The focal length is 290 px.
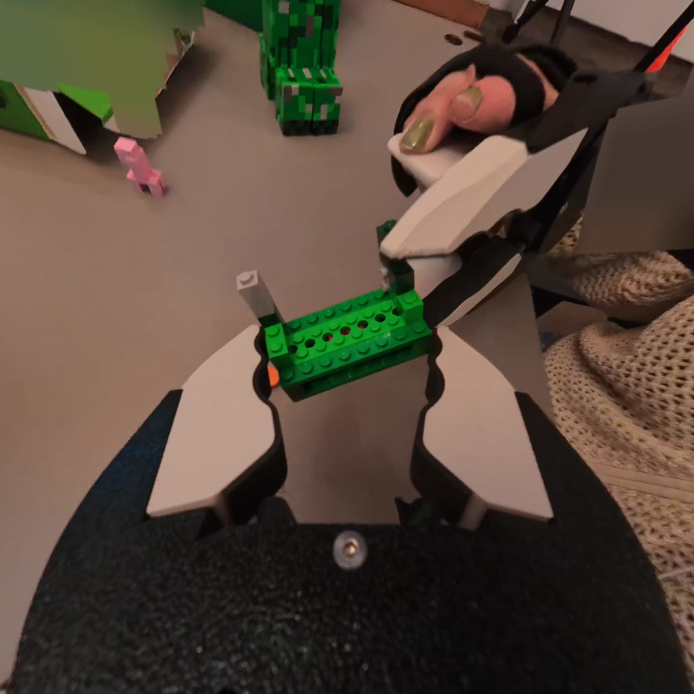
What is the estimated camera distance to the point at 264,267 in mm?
263

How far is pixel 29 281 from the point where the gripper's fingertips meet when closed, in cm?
25.1

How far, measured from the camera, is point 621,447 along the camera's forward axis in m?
0.26

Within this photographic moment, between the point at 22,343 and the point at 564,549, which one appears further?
the point at 22,343

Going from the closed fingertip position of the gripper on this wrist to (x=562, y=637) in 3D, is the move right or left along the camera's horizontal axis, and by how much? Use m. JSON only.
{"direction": "right", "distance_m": 0.030}

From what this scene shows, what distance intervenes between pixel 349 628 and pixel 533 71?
6.71 inches

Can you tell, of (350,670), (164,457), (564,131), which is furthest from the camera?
(564,131)

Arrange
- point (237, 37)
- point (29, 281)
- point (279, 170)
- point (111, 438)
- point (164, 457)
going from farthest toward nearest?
1. point (237, 37)
2. point (279, 170)
3. point (29, 281)
4. point (111, 438)
5. point (164, 457)

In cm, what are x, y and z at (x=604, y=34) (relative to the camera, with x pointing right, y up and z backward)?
(248.6, 302.0, -281.4)

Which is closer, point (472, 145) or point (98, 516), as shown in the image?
point (98, 516)

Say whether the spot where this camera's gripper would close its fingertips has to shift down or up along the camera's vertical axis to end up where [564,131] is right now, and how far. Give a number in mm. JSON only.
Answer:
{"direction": "up", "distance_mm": 64}

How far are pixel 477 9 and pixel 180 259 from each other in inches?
28.76

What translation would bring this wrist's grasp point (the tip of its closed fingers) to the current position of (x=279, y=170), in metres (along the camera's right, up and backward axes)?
(-0.074, 0.181, -0.170)

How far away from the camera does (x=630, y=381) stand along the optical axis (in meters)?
0.26

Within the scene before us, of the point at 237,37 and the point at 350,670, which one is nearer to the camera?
the point at 350,670

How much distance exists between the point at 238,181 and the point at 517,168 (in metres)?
0.28

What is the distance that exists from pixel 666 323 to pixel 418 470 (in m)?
0.30

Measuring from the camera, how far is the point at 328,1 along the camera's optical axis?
0.27 meters

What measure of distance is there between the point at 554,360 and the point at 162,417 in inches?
16.23

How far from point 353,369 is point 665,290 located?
33.3cm

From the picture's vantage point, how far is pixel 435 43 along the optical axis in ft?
1.66

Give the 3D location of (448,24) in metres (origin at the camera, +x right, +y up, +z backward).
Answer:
(0.192, 0.607, -0.549)

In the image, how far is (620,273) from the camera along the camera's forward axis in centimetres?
30.9

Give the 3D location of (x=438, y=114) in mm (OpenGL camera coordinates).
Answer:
(35, 89, -112)

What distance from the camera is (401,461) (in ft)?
0.72

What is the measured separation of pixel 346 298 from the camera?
0.879ft

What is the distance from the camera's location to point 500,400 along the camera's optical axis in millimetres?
86
